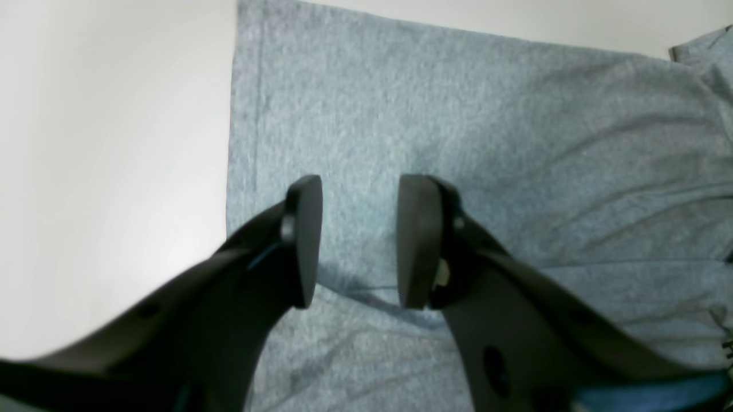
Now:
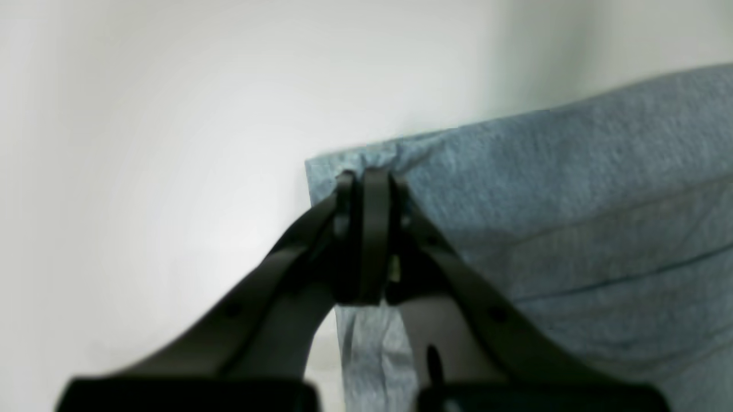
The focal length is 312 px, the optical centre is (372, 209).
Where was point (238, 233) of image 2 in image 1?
[168, 166]
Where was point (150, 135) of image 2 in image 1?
[109, 73]
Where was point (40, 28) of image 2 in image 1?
out of view
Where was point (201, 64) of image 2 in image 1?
[166, 28]
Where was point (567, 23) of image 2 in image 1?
[448, 64]
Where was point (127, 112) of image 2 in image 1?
[94, 50]
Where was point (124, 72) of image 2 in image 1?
[99, 18]
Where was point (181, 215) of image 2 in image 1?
[121, 142]
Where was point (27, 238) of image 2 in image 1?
out of view
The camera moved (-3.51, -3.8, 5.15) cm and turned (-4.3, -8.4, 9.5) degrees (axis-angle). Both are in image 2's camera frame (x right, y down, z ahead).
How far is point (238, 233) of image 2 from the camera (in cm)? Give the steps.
Match in image 1: (168, 166)
Lens distortion: small
Without the rotation = (168, 166) rotated by (4.3, 8.4, -9.5) degrees = (221, 175)
Shift in y = 175 - 233 = -58 px
Pixels from centre = 175 - 209 = -34 px
Depth = (focal length * move down - pixels from centre * move ahead) / shift = (312 * (-3.8) - (-34) * 5.15) / (-58) = (-1185.6 - (-175.1)) / (-58) = -1010.5 / (-58) = 17.4 cm
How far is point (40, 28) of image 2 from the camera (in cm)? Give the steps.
Match in image 1: out of view, so can't triangulate
Depth by eye: about 16.2 cm
